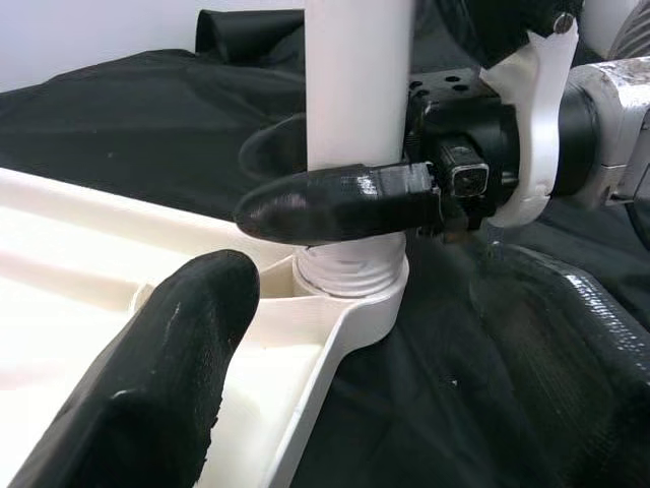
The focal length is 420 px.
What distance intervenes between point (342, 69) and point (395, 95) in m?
0.02

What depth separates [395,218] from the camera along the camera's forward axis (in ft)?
0.42

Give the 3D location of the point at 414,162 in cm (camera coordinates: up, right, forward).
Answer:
(2.8, 3.0, 14.1)

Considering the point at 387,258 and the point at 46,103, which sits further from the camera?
the point at 46,103

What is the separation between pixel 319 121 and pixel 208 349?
0.09 meters

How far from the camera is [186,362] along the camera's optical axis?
6.2cm

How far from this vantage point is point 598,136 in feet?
0.47

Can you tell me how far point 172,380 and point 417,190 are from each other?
3.63 inches

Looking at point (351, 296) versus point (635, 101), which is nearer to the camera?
point (635, 101)

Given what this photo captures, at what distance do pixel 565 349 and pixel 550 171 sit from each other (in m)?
0.09

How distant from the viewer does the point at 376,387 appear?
7.39 inches

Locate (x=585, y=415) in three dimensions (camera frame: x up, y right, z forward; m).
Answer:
(-0.026, 0.039, 0.062)

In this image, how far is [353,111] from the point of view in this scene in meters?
0.13

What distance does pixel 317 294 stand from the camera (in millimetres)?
177

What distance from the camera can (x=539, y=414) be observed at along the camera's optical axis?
0.07 metres

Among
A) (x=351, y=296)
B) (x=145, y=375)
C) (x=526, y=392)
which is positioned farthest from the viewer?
(x=351, y=296)

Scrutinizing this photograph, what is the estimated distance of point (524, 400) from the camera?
0.261ft

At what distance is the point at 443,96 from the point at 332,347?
0.342ft

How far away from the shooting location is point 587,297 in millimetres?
68

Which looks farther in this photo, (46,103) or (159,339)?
(46,103)

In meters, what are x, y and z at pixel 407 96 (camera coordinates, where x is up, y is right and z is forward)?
(0.051, 0.027, 0.141)

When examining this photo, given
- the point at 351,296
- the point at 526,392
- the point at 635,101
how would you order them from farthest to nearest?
the point at 351,296
the point at 635,101
the point at 526,392

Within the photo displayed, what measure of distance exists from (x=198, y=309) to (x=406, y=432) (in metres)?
0.13
